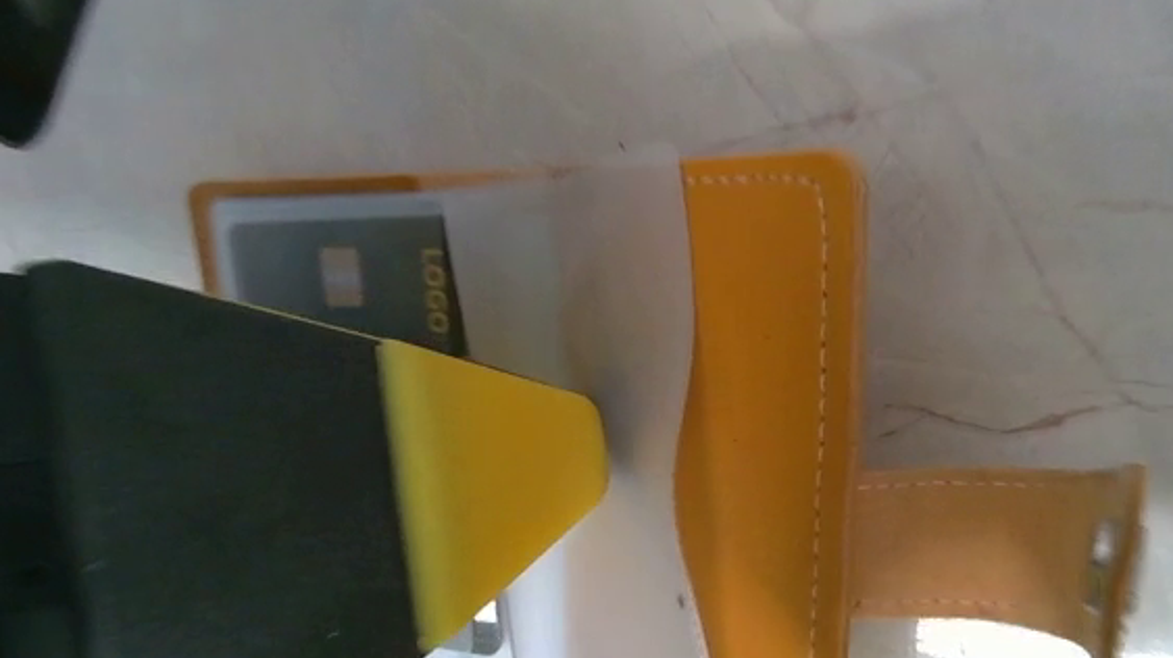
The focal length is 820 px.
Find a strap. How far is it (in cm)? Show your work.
Position in the image: (1021, 546)
Endpoints: (853, 551), (1134, 569)
Apparent size = sqrt((1134 - 853)^2 + (569 - 551)^2) = 282 px
Physical size: about 4.0 cm
Depth = focal length * physical size / apparent size = 820 * 4.0 / 282 = 11.6 cm
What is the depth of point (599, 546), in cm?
14.7
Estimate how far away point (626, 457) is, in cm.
14.0
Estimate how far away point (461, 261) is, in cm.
14.5
